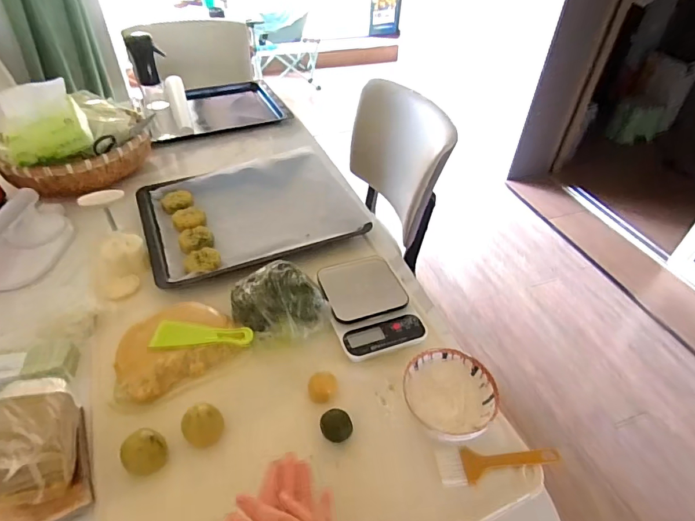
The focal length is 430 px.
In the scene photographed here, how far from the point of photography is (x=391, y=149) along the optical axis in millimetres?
1176

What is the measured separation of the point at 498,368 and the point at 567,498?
404 millimetres

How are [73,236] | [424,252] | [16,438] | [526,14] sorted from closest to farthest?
[16,438], [73,236], [424,252], [526,14]

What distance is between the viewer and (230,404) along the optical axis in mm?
565

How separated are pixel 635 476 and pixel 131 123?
64.18 inches

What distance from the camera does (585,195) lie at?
2179 mm

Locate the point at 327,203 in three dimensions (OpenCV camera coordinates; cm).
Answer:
(-4.1, -11.5, 86.2)

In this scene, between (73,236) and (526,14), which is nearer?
(73,236)

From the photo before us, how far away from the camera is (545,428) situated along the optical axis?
1.317 meters

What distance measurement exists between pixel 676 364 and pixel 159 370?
5.603 ft

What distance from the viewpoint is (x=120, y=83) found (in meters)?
1.819

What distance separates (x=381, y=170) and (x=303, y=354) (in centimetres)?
75.3

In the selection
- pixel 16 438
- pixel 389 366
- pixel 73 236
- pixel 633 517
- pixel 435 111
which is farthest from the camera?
pixel 633 517

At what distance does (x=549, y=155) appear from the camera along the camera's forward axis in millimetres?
2281

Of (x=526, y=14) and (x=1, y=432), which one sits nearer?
(x=1, y=432)

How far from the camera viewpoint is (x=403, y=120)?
1120 millimetres

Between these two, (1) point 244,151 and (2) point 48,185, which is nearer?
(2) point 48,185

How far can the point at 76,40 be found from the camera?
1.614 metres

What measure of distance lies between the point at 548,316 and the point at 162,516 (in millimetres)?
1549

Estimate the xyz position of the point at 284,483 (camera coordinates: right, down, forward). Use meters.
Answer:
(-0.065, 0.229, 0.441)

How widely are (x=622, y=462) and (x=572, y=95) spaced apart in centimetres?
163.9

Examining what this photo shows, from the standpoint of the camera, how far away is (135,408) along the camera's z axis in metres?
0.554

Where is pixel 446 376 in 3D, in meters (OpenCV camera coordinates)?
(0.128, 0.152, 0.559)
